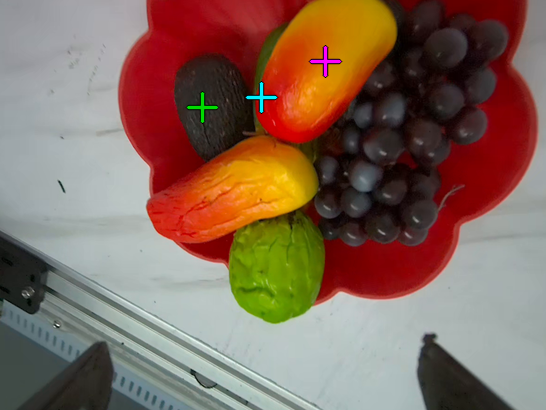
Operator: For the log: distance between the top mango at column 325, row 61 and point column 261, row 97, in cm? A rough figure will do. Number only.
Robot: 4
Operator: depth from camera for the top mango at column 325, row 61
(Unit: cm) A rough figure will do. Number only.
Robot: 14
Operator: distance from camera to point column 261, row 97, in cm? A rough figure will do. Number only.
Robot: 17
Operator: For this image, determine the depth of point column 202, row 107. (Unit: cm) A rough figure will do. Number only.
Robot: 20
